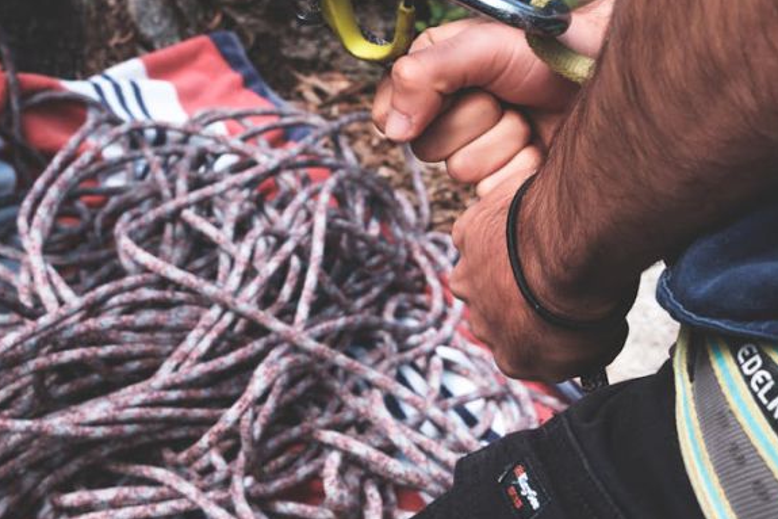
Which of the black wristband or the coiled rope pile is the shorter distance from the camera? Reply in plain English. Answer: Of the two, the black wristband and the coiled rope pile, the one nearest the camera is the black wristband.
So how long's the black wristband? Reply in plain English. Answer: The physical length of the black wristband comes to roughly 0.067m.
